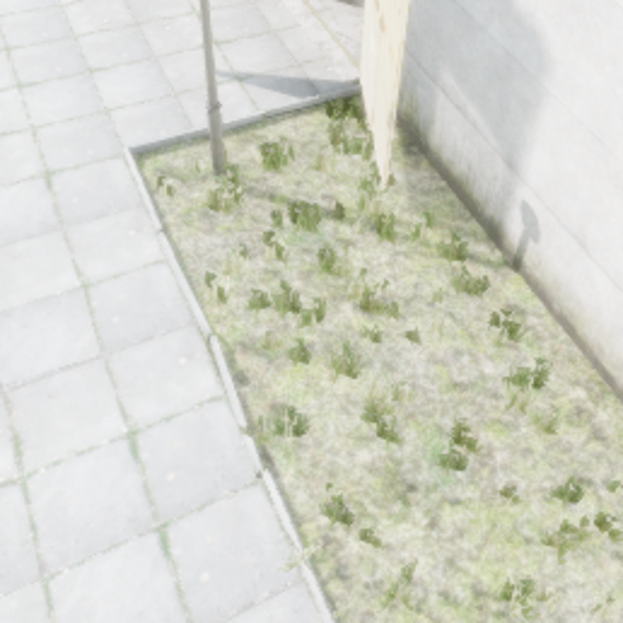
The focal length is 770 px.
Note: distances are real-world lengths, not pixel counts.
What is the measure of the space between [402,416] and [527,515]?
1.55 m

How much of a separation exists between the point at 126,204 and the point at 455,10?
481 cm

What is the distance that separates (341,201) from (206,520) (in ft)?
14.1

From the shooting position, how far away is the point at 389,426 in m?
8.32

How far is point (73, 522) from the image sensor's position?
25.6ft

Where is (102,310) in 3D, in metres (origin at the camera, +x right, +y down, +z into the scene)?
(-2.30, -0.10, 9.14)

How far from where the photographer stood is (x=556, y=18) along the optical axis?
700cm

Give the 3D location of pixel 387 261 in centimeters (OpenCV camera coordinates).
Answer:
(97, -67, 958)

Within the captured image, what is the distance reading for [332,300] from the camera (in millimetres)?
9239

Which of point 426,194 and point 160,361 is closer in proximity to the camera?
point 160,361

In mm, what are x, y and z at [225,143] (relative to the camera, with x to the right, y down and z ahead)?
(-1174, -2412, 10782)

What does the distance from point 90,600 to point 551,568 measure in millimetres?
4086

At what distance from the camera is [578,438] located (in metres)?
8.24

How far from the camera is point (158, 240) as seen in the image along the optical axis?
9.75 metres

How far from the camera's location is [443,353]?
8821 millimetres

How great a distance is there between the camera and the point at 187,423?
835 centimetres

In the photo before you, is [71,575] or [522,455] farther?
[522,455]

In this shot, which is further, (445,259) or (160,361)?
(445,259)

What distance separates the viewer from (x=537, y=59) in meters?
7.52

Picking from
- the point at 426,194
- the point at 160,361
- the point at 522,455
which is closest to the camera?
the point at 522,455

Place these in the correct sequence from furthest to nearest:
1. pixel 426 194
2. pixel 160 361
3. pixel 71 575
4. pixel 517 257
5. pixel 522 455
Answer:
pixel 426 194 > pixel 517 257 > pixel 160 361 > pixel 522 455 > pixel 71 575

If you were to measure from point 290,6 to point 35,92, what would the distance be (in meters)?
4.46

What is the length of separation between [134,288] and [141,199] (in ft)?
4.71
